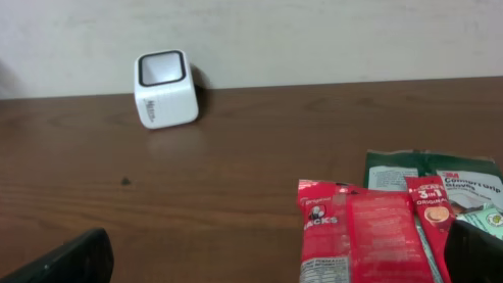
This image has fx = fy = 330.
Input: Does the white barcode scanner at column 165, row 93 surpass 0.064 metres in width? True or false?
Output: True
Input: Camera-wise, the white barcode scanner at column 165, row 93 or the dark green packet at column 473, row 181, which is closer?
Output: The dark green packet
